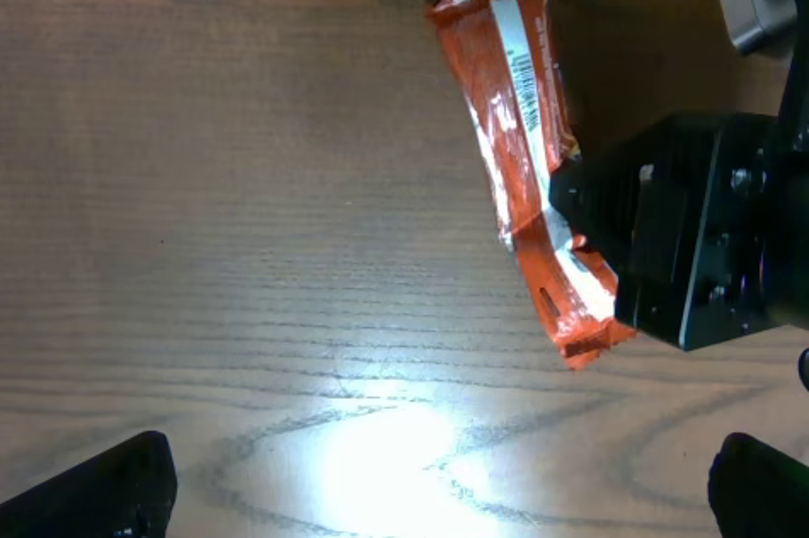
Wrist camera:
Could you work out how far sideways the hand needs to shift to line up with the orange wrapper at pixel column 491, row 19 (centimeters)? It's 2 cm right.
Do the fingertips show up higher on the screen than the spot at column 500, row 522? Yes.
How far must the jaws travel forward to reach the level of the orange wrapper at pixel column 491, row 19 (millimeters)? 164 mm along the approach axis.
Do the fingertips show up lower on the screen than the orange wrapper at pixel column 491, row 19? Yes.
